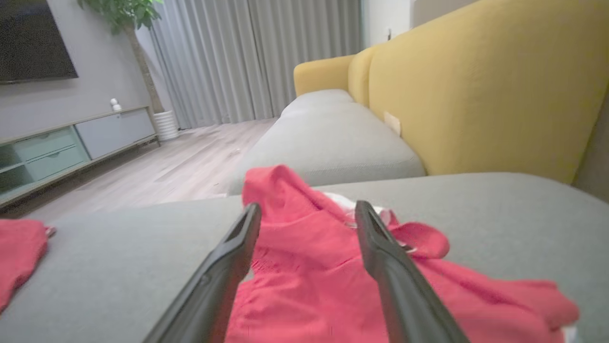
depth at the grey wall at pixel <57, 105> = 205.1 cm.
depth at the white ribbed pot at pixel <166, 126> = 309.4 cm.
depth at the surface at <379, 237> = 8.6 cm.
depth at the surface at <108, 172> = 215.8 cm.
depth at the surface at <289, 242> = 21.1 cm.
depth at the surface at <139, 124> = 255.9 cm.
